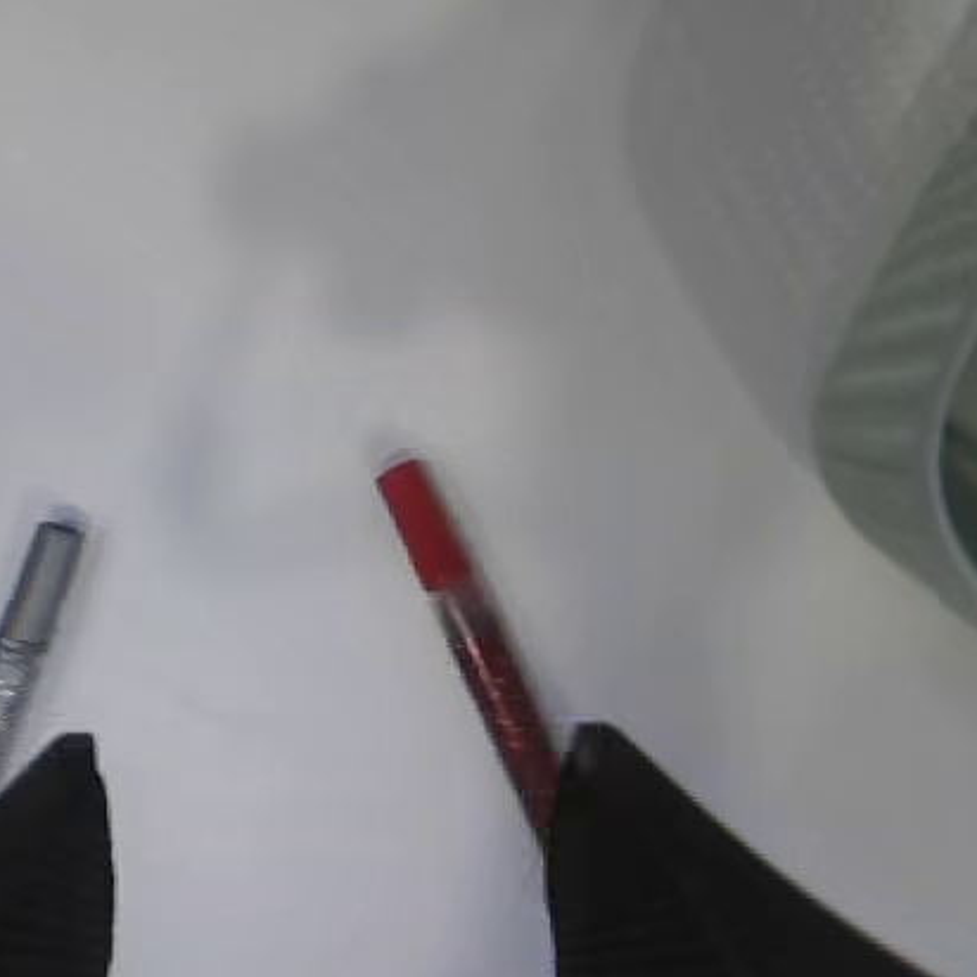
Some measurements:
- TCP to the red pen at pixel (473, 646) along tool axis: 16 cm
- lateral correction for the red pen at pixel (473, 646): right
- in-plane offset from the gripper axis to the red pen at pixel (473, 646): 4 cm to the right; 8 cm down
